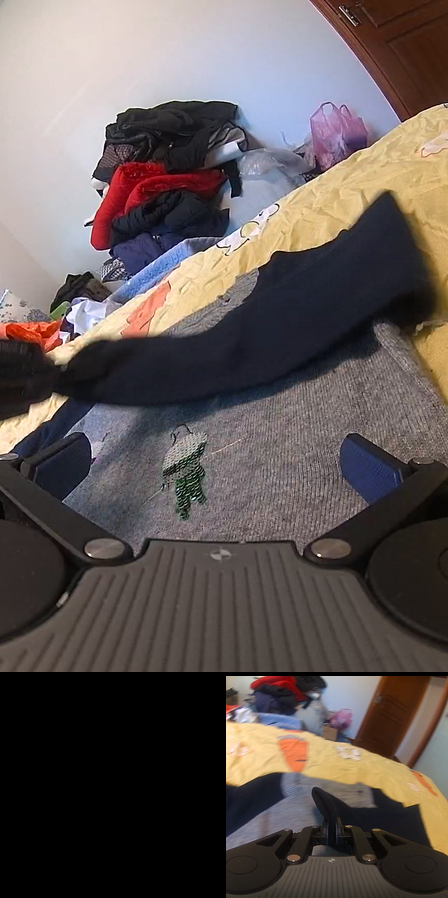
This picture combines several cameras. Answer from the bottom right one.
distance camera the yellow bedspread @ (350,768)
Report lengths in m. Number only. 0.350
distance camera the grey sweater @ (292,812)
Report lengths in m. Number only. 0.196
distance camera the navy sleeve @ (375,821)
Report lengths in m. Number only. 0.232
